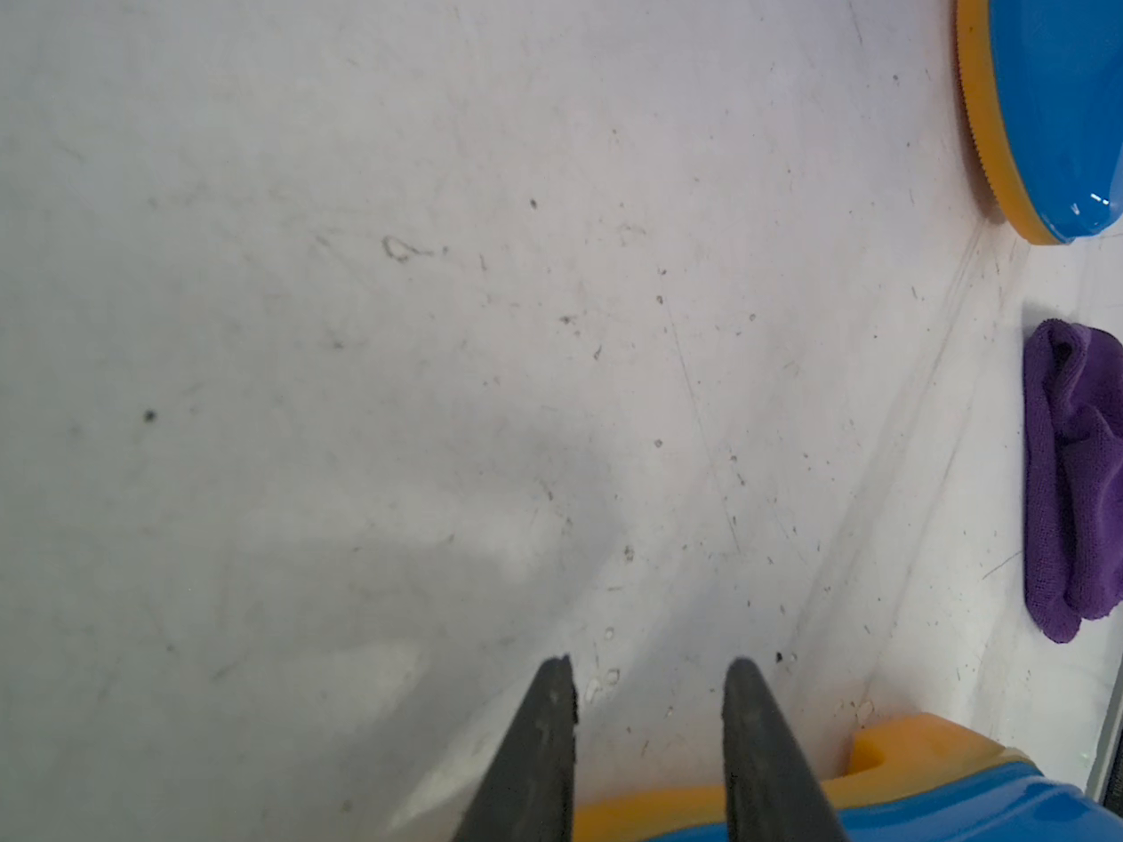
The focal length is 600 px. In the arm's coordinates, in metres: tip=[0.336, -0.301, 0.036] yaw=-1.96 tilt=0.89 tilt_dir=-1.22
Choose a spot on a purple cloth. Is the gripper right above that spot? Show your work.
Purple cloth: pixel (1118, 431)
Spot straight below the gripper: (564, 650)
Offset right in the image ~ 0.276 m
Offset up in the image ~ 0.027 m
Image right, in the arm's axes = (cos(yaw), sin(yaw)) = (cos(-1.96), sin(-1.96)) = (-0.379, -0.925)
Image up, in the arm's axes = (-sin(yaw), cos(yaw)) = (0.925, -0.379)
Move = offset right * image right + offset up * image up = 0.276 * (-0.379, -0.925) + 0.027 * (0.925, -0.379) = (-0.080, -0.266) m
New position = tip + move = (0.336, -0.301) + (-0.080, -0.266) = (0.256, -0.567) m
Length of the move = sqrt((-0.080)**2 + (-0.266)**2) = 0.278 m
Lined up (within 0.02 m)? 0.278 >= 0.02, so no
